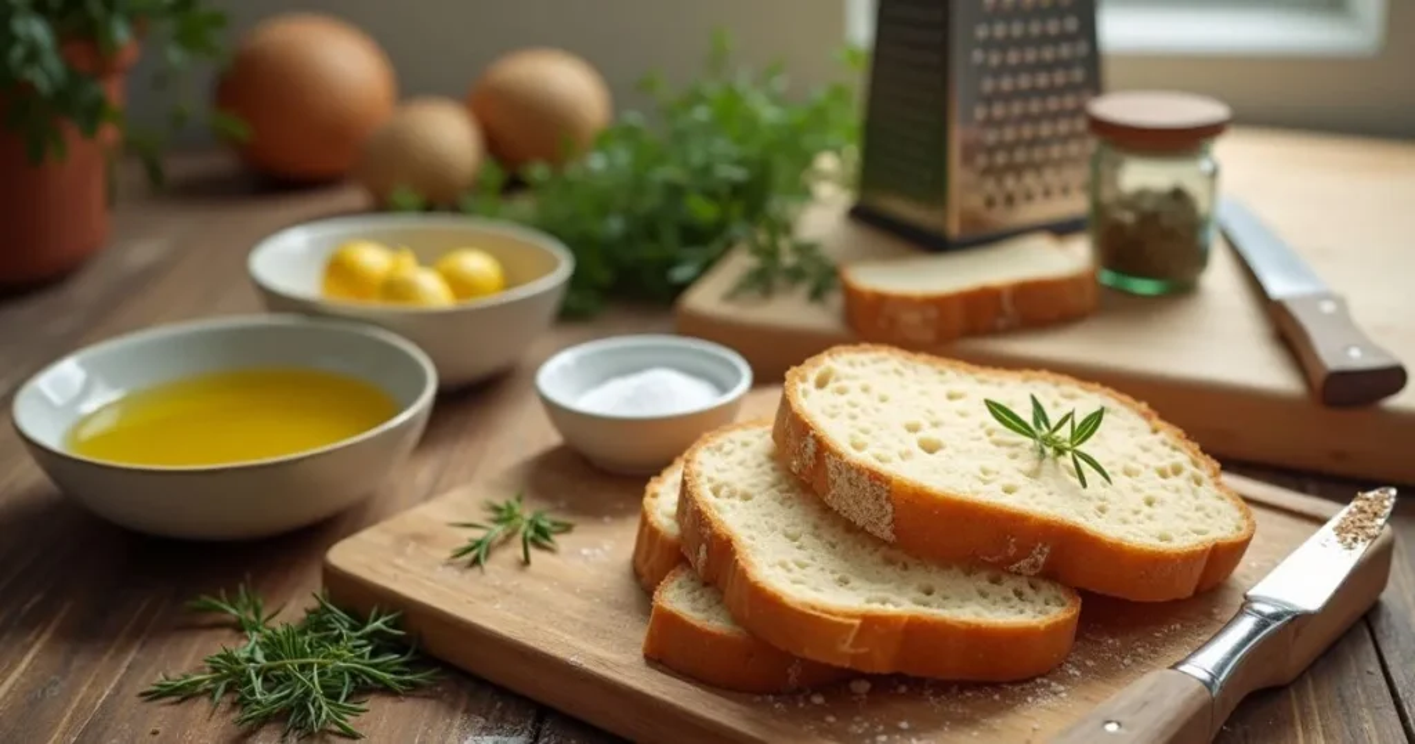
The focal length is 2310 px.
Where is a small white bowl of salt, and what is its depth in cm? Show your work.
Location: (640, 397)
Opposite edges: (546, 408), (751, 386)
Apparent size = sqrt((751 - 546)**2 + (408 - 386)**2) = 206 px
Real size ~ 6.6 cm
Distance from the camera = focal length * real size / apparent size = 2310 * 6.6 / 206 = 74.0 cm
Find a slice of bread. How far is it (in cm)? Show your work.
Location: (999, 476)
Opposite edges: (778, 408), (1245, 545)
Apparent size = sqrt((1245 - 778)**2 + (545 - 408)**2) = 487 px
Real size ~ 13.6 cm
Distance from the camera = focal length * real size / apparent size = 2310 * 13.6 / 487 = 64.5 cm
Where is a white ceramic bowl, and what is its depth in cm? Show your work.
Location: (228, 484)
Opposite edges: (24, 439), (431, 404)
Apparent size = sqrt((431 - 24)**2 + (439 - 404)**2) = 409 px
Real size ~ 12.5 cm
Distance from the camera = focal length * real size / apparent size = 2310 * 12.5 / 409 = 70.6 cm
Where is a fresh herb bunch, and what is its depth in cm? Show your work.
Location: (692, 186)
Opposite edges: (463, 209), (857, 132)
Apparent size = sqrt((857 - 463)**2 + (209 - 132)**2) = 401 px
Real size ~ 16.1 cm
Distance from the camera = focal length * real size / apparent size = 2310 * 16.1 / 401 = 92.7 cm
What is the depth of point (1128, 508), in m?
0.643
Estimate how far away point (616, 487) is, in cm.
73.0
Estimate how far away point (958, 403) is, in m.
0.690
